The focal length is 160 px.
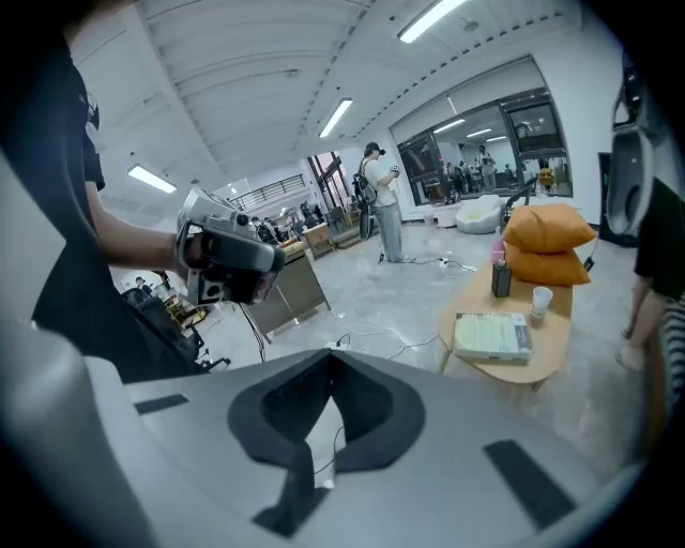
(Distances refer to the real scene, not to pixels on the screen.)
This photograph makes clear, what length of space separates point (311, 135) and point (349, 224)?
2491 mm

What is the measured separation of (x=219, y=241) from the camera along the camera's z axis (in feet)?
0.474

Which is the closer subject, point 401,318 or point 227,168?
point 401,318

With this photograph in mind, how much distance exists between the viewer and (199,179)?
8.376 feet

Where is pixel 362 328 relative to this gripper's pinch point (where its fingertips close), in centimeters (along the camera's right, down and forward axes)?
(23.4, 40.0, 123.4)

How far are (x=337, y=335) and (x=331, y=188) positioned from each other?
14.517 feet

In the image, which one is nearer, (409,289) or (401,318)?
(401,318)

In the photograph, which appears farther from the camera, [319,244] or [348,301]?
[319,244]

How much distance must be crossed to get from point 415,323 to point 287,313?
1195 millimetres

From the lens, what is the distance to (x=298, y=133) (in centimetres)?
275.0

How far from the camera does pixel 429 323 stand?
1.082 m

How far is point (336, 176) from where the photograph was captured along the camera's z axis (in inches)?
172.78

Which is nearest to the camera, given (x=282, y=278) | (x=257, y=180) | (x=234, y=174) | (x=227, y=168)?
(x=282, y=278)

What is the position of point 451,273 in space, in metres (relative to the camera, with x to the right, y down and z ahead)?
(1.218, -0.019, 1.501)

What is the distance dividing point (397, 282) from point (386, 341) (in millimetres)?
855

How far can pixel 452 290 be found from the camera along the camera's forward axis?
1.275 m

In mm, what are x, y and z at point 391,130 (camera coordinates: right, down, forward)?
(1400, -3678, 3162)

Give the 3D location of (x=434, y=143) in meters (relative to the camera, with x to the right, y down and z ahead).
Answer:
(2.158, -2.891, 2.653)

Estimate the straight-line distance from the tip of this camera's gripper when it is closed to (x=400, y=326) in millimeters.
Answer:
1240

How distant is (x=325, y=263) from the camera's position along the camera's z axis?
11.403ft

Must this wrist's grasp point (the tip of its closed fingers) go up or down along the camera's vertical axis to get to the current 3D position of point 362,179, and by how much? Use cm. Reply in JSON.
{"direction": "up", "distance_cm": 129.5}

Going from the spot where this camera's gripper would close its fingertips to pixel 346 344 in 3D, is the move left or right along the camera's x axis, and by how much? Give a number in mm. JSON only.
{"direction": "right", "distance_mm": 91}

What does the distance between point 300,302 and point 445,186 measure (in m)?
3.916

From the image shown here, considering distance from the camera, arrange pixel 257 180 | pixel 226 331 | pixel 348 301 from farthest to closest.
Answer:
pixel 257 180, pixel 226 331, pixel 348 301

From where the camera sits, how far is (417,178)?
3.468m

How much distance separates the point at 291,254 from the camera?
145.4 centimetres

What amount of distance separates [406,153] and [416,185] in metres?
0.863
